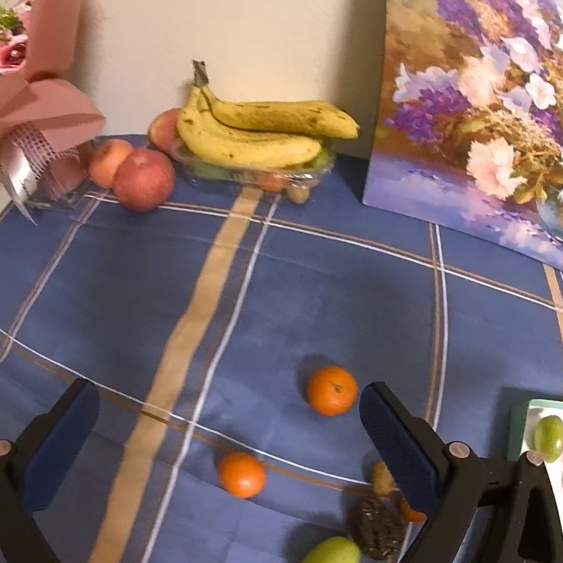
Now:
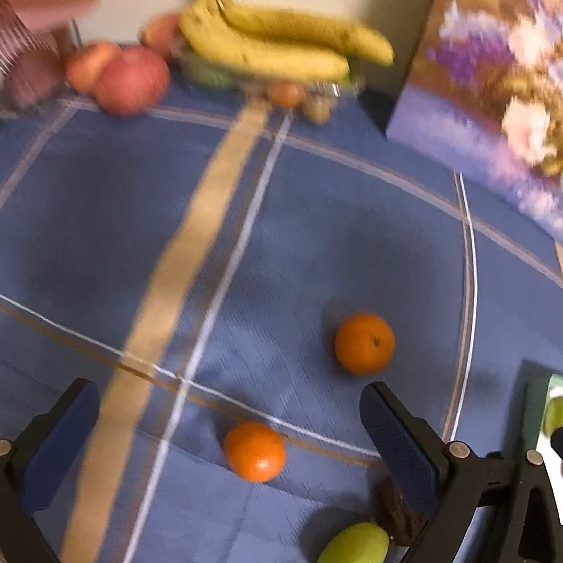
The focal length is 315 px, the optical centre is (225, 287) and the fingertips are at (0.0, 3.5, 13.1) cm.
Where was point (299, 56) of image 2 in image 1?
[275, 147]
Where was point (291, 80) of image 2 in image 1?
[271, 170]
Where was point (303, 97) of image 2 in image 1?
[285, 182]
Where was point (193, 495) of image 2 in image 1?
[196, 510]
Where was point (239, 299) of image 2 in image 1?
[232, 360]
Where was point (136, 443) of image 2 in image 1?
[154, 469]
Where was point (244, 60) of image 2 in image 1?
[230, 156]
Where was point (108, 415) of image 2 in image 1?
[132, 449]
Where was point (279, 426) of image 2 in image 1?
[264, 457]
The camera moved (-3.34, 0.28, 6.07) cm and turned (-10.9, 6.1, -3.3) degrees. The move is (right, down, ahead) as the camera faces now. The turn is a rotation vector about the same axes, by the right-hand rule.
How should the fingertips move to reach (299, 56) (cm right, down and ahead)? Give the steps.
Match in image 1: (275, 147)
Lens distortion: too large to triangulate
Depth by eye ≈ 22.3 cm
Right of the camera ≈ 6.6 cm
Down from the camera ≈ -20.9 cm
From the fingertips = (right, down, depth) - fingertips = (6.6, -20.9, 22.3) - (0.0, 3.5, 13.1) = (6.6, -24.4, 9.2) cm
Between the fingers? no
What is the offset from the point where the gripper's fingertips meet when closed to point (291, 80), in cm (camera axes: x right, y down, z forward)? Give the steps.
Match in image 1: (271, 170)
Lens distortion: too large to triangulate
Depth by eye ≈ 23.7 cm
Right of the camera ≈ 6.0 cm
Down from the camera ≈ -18.8 cm
From the fingertips = (right, down, depth) - fingertips = (6.0, -18.8, 23.7) - (0.0, 3.5, 13.1) = (6.0, -22.3, 10.6) cm
Between the fingers? no
